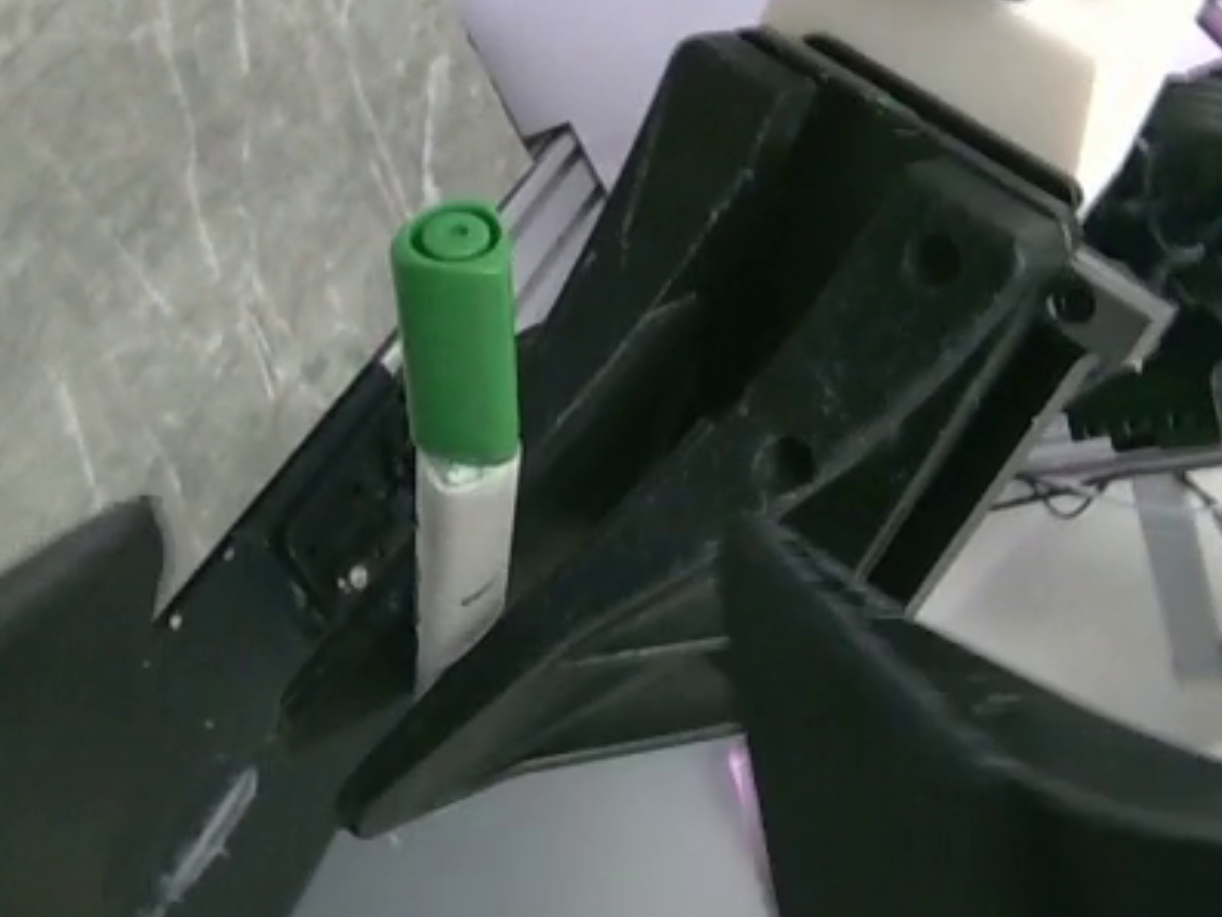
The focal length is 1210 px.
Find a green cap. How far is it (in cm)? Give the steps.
Position in the image: (450, 253)
Edges: (402, 338), (516, 331)
Apparent size = sqrt((516 - 402)**2 + (338 - 331)**2) = 114 px
Actual size ~ 1.2 cm
Depth = focal length * actual size / apparent size = 1210 * 1.2 / 114 = 12.7 cm
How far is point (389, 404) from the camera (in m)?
0.558
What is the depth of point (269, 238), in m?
0.527
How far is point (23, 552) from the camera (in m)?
0.399
